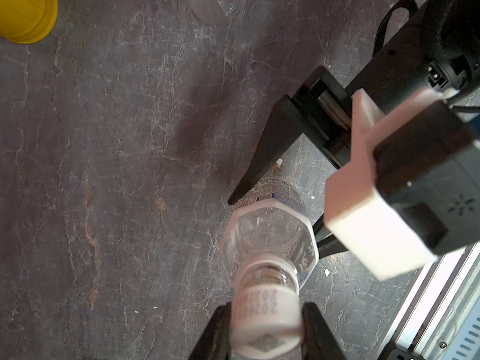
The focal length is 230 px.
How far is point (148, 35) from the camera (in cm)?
28.7
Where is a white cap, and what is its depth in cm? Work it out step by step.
Position in the image: (267, 318)
Edges: (231, 321), (302, 321)
Size in the image = 302 - 231 = 71 px
Physical size: about 2.5 cm
Distance from the camera = focal length * physical size / size in the image = 230 * 2.5 / 71 = 8.1 cm
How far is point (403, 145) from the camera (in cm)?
7.2
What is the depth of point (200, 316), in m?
0.337
